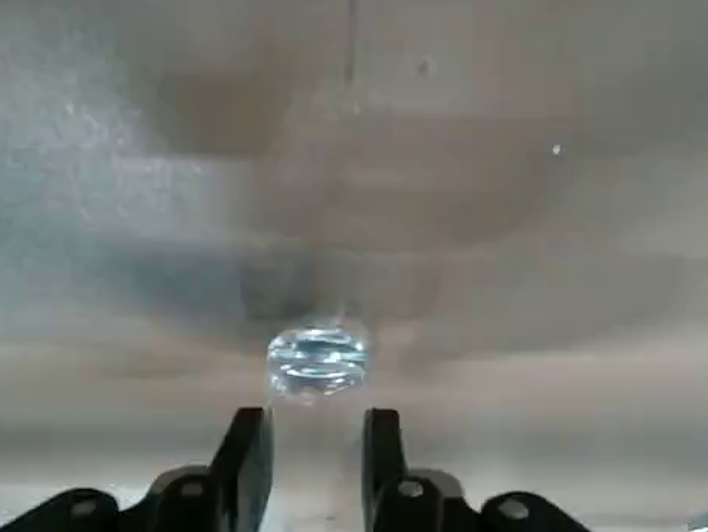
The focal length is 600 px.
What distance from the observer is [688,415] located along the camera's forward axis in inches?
8.70

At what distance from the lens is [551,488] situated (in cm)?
33.6

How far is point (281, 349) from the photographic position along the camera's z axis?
163 millimetres

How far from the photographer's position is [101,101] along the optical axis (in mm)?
87

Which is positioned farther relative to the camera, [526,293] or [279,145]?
[526,293]

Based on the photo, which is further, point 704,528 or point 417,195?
point 704,528

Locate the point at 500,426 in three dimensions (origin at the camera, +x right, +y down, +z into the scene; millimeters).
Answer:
(57, 62, 234)

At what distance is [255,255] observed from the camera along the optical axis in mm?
125

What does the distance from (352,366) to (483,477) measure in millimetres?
180

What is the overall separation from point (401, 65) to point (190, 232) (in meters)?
0.057

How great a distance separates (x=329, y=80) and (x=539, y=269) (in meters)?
0.068

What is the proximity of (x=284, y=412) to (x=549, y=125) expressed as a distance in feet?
0.495

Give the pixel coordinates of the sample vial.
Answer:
[315,358]

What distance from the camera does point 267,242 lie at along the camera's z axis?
0.396 feet

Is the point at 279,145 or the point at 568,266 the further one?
the point at 568,266

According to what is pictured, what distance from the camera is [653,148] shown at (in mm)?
96

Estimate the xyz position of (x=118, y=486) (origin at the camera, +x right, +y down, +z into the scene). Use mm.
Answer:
(-132, 124, 338)

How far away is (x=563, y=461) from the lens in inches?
11.14
